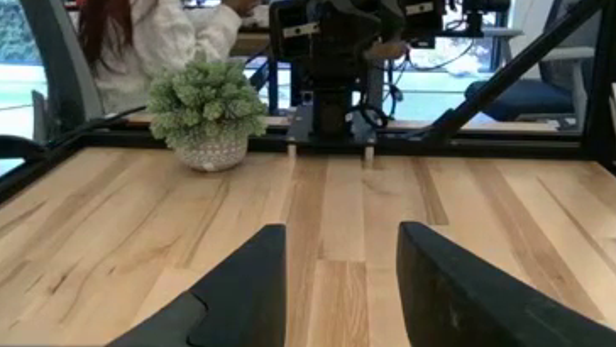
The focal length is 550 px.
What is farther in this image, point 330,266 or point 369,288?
point 330,266

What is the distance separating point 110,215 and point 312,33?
290 mm

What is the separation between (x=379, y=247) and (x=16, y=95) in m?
4.701

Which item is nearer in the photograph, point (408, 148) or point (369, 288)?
point (369, 288)

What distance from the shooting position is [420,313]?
0.093m

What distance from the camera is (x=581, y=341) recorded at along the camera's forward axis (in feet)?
0.208

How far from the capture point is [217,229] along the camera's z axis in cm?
56.0

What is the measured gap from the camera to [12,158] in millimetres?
693

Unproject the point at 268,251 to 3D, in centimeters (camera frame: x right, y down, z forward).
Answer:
(-0.7, 1.3, 9.2)

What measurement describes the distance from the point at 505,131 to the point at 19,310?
0.680 meters

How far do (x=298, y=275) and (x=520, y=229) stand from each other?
24.4 cm

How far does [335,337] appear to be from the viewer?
39.8cm

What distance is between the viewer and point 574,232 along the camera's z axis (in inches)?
22.20

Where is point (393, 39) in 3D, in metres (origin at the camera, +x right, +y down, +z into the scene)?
(0.089, -0.141, 0.573)

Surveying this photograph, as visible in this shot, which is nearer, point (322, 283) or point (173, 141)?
point (322, 283)

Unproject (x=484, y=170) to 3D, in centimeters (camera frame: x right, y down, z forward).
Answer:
(23.4, -0.5, 73.4)

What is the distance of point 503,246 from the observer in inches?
21.01

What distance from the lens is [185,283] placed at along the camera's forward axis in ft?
1.519

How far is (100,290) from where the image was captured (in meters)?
0.450

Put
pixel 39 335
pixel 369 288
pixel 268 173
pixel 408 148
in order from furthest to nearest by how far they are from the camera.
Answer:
pixel 408 148
pixel 268 173
pixel 369 288
pixel 39 335

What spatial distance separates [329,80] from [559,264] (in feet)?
1.252

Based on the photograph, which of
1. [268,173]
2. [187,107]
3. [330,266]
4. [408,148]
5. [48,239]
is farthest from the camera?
[408,148]

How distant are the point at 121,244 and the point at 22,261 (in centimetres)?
8.6
